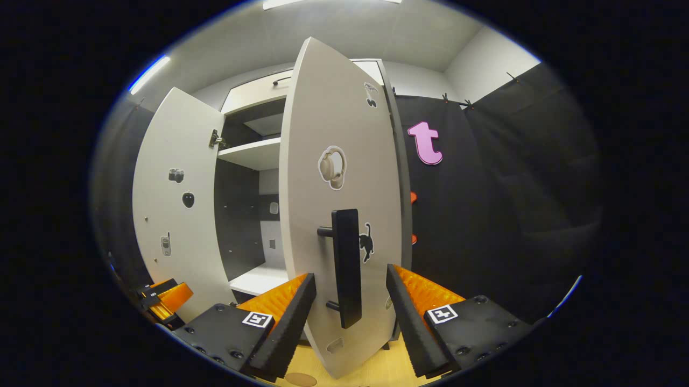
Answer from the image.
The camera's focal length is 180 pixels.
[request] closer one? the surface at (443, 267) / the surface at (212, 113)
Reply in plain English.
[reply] In the depth comparison of the surface at (443, 267) and the surface at (212, 113), the closer one is the surface at (212, 113).
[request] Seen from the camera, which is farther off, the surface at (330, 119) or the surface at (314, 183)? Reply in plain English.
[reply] In terms of distance to the camera, between the surface at (330, 119) and the surface at (314, 183) the larger belongs to the surface at (330, 119).
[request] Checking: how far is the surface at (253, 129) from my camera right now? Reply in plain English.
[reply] In this image, the depth of the surface at (253, 129) is roughly 601 mm.
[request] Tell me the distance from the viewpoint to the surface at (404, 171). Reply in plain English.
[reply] Judging by eye, the surface at (404, 171) is 328 mm from the camera.
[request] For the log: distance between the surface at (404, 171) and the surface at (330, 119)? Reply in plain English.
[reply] The estimated distance from the surface at (330, 119) to the surface at (404, 171) is 206 mm.
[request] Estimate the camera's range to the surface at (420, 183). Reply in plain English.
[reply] Relative to the camera, the surface at (420, 183) sits at a depth of 854 mm.
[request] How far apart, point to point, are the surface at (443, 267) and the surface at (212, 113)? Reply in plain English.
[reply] The distance from the surface at (443, 267) to the surface at (212, 113) is 1317 mm.
